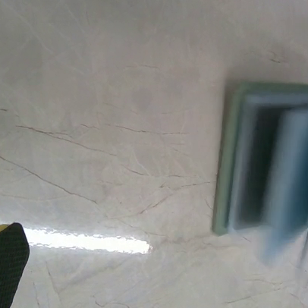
Relative to my fingers, the blurred bluish credit cards located at (295,165) is on my right.
The distance from the camera to the blurred bluish credit cards located at (295,165) is 209mm.
